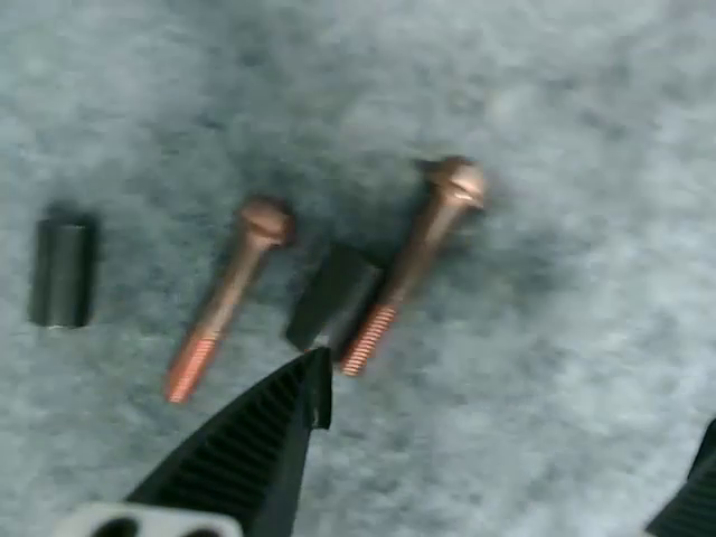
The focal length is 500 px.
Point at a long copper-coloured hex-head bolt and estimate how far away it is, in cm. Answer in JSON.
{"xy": [266, 223], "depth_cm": 14.7}
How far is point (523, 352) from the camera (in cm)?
14.9
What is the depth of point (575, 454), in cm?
14.9
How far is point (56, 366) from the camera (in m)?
0.168
